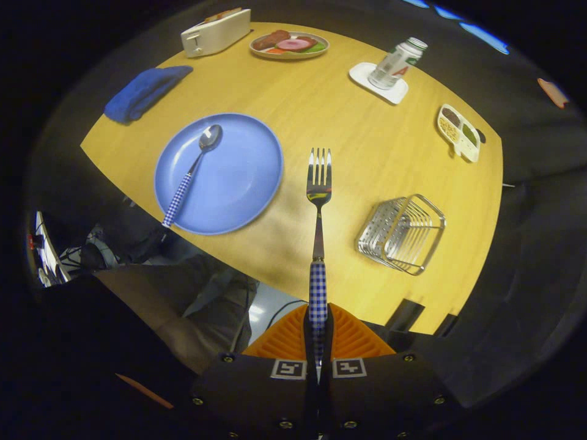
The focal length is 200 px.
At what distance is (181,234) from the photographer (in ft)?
0.96

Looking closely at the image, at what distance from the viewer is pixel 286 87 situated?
31.9 cm

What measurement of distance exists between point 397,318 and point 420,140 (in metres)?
0.42

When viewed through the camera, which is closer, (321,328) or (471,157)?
(321,328)

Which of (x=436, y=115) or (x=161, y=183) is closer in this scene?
(x=161, y=183)

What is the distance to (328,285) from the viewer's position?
0.31m

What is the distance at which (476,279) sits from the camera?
1.033 feet

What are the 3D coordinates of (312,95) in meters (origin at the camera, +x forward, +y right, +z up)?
(0.322, 0.028, 0.285)

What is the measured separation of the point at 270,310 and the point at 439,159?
3.615ft

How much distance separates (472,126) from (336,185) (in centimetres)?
50.0

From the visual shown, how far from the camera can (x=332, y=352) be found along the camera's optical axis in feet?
0.24

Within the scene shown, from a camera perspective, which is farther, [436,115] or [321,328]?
[436,115]

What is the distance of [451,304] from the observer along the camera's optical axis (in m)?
0.31

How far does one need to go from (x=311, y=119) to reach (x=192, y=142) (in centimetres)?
21.2

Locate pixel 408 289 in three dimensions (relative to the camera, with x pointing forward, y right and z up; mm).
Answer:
(313, 214, -151)

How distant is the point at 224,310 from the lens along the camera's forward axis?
535 mm

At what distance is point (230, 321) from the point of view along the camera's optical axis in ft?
1.56
